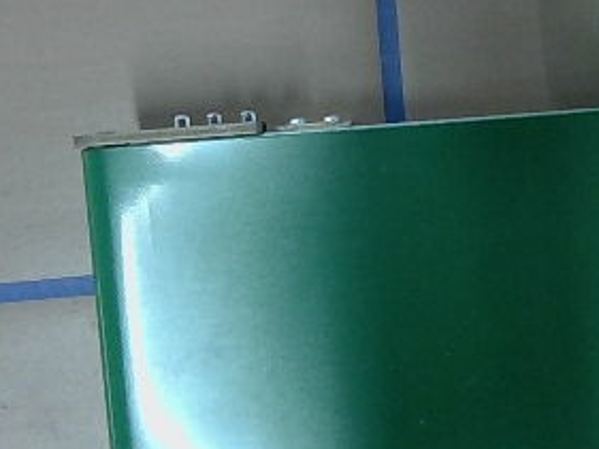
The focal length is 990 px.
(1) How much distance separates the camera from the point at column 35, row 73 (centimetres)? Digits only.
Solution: 50.2
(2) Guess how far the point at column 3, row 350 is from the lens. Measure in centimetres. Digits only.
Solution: 51.8
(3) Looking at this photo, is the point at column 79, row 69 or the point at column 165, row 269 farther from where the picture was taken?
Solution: point at column 79, row 69
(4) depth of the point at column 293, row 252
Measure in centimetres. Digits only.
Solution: 43.0
